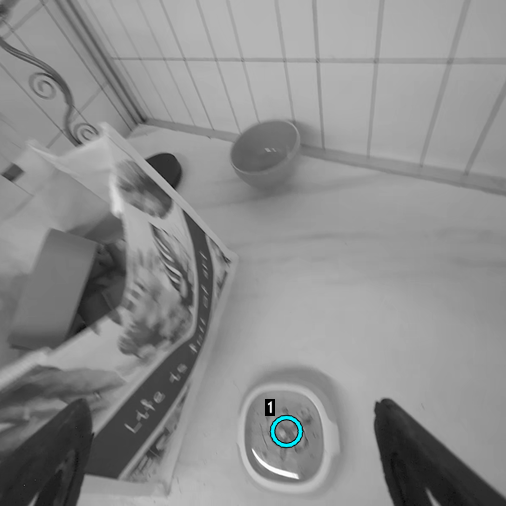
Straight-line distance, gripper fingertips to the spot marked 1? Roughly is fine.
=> around 230 millimetres
